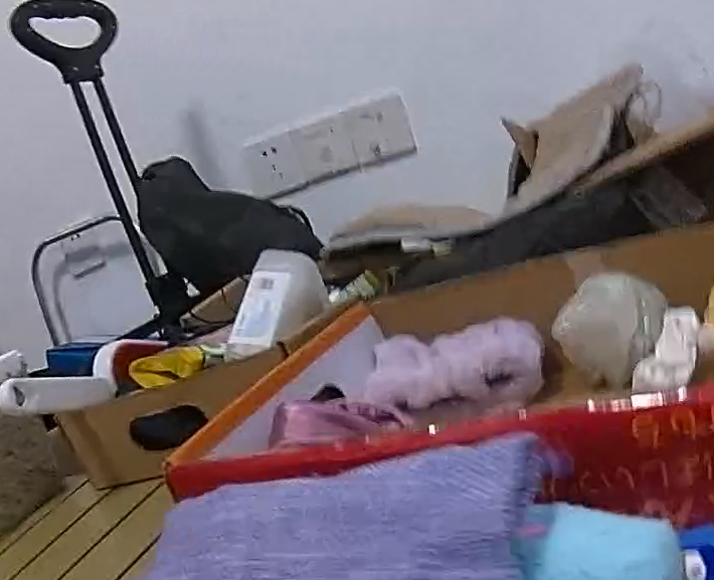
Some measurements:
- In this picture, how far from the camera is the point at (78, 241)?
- 1291 mm.
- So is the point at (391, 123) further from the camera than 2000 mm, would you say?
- No.
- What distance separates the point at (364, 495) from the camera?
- 168 mm.
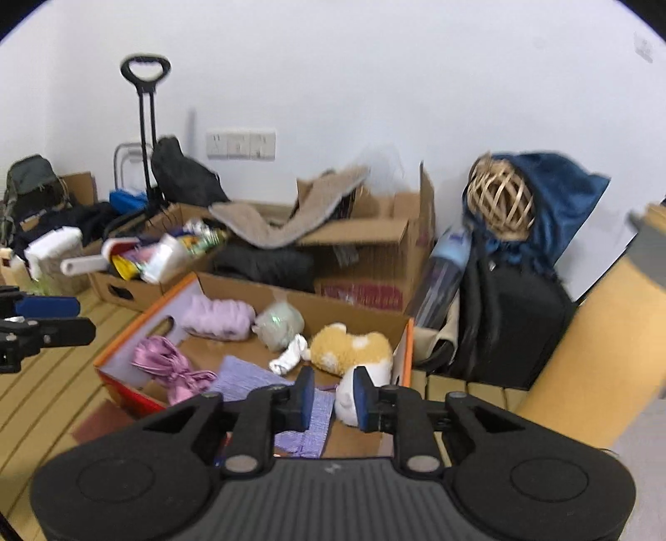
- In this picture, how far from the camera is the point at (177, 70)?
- 754 mm.
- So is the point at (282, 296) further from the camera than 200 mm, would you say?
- Yes.
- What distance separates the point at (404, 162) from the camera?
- 793 mm.
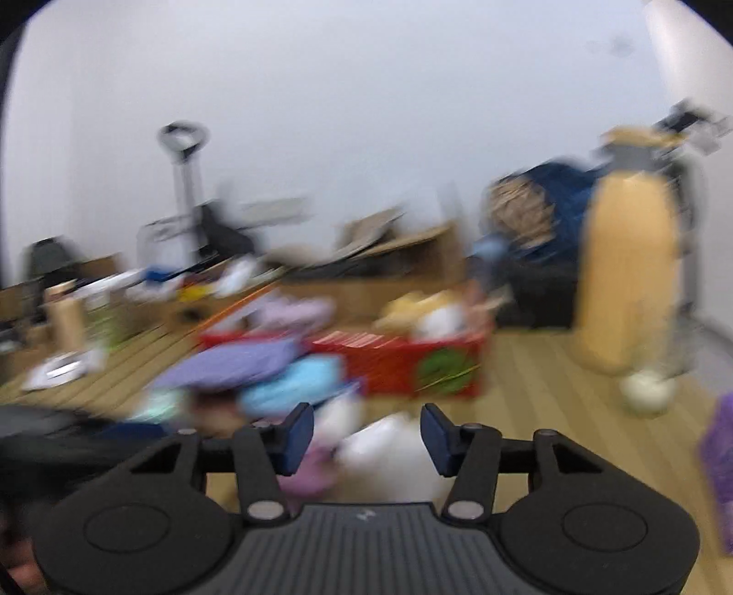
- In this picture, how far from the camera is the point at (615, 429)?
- 252 mm.
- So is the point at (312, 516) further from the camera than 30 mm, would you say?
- Yes.
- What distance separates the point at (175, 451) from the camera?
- 77 mm.
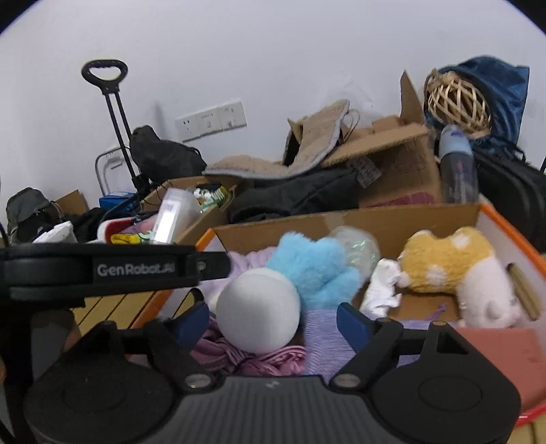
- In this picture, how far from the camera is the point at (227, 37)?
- 604 mm.
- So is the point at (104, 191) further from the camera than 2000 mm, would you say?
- No.
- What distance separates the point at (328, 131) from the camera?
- 421 mm.
